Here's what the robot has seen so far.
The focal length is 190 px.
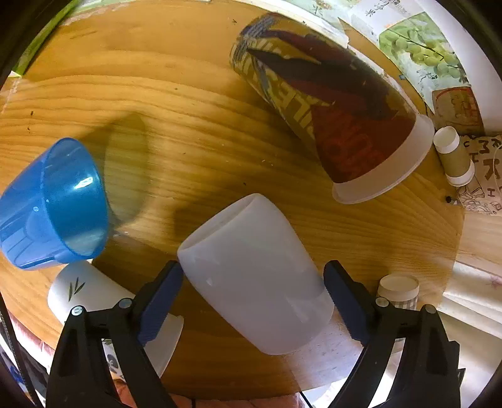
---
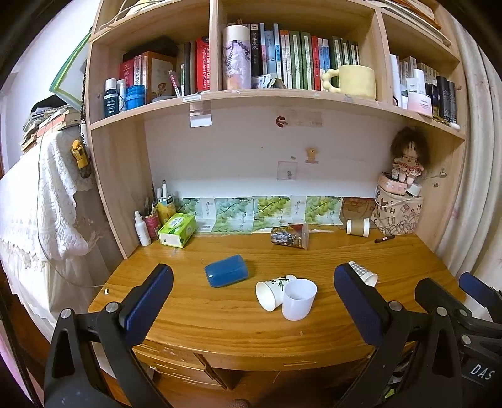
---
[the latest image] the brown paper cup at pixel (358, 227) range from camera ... 0.608m
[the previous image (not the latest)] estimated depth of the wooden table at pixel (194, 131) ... 0.116m
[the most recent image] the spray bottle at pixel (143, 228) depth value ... 0.598m
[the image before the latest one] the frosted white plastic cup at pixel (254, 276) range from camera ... 0.084m
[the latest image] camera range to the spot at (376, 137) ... 0.592m
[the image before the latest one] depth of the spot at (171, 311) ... 0.127m
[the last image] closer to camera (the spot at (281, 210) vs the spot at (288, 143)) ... the spot at (288, 143)
